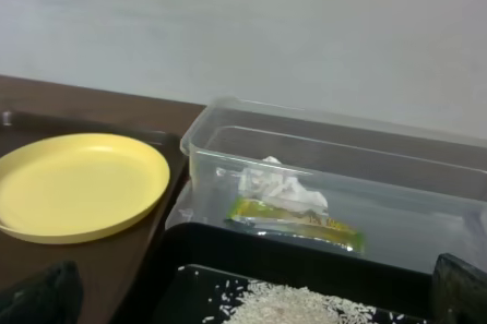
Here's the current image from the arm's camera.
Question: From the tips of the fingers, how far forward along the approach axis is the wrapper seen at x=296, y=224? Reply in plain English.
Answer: Approx. 210 mm.

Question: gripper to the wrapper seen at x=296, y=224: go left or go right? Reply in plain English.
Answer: Right, that's it.

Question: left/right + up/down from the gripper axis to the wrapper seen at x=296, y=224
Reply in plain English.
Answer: Shift 44 mm to the right and 125 mm down.

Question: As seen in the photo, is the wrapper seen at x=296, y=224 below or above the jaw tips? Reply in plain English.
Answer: The wrapper seen at x=296, y=224 appears above the jaw tips in the photo.

